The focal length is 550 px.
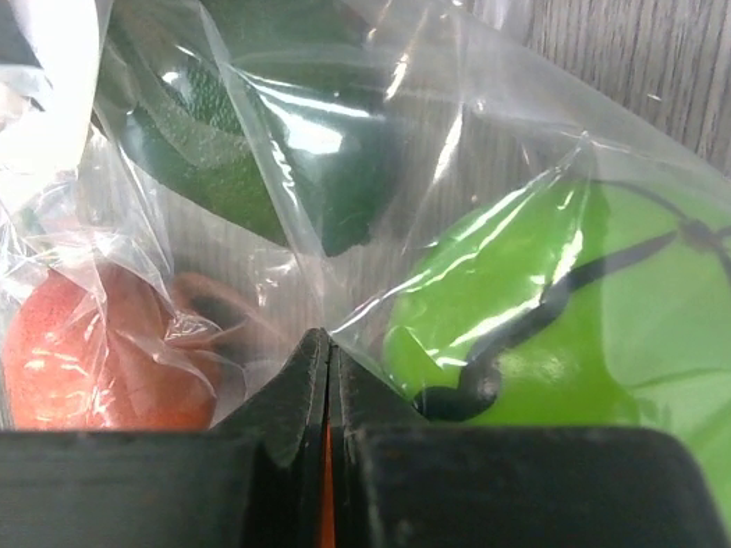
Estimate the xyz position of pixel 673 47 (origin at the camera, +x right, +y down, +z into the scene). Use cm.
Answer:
(7.7, -5.6, 13.9)

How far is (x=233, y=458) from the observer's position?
0.03 m

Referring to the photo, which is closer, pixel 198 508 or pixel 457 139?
pixel 198 508

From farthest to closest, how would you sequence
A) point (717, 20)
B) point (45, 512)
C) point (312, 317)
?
1. point (312, 317)
2. point (717, 20)
3. point (45, 512)

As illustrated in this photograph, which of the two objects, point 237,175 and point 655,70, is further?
point 237,175

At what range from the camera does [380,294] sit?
0.543 ft

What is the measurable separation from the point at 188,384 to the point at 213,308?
2.9 centimetres

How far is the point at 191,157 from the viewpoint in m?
0.16

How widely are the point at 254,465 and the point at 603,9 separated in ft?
0.48

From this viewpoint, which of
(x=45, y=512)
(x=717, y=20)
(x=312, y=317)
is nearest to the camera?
(x=45, y=512)

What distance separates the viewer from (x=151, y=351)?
5.87 inches

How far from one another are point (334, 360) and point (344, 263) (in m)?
0.05

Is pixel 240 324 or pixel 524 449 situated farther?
pixel 240 324

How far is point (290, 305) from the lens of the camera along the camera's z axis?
17.5 centimetres

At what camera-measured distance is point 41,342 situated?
0.14 metres

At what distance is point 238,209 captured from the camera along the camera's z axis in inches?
6.57

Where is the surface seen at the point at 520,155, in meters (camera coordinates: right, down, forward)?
(0.042, -0.032, 0.150)

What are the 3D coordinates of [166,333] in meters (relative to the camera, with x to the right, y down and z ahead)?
(-0.058, 0.017, 0.155)

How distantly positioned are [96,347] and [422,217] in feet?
0.32

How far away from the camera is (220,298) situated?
0.576ft

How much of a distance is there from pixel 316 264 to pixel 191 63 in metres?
0.07

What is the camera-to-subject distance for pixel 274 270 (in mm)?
173

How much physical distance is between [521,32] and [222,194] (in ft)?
0.31
